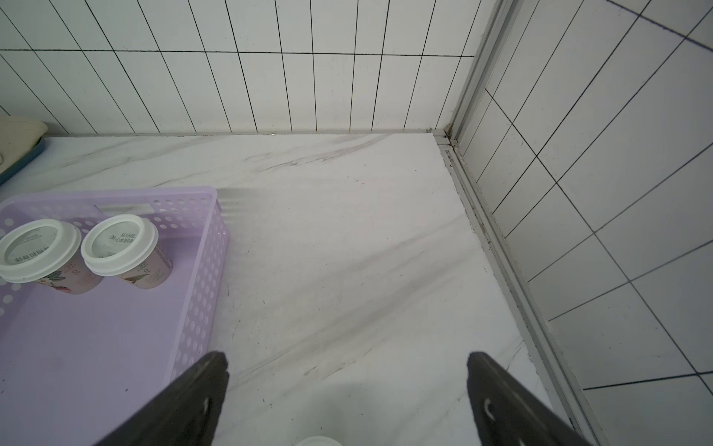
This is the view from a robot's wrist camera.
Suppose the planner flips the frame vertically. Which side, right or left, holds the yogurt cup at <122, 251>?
left
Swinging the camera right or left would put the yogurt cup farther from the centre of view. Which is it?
right
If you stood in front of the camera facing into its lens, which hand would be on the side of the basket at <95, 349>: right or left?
right
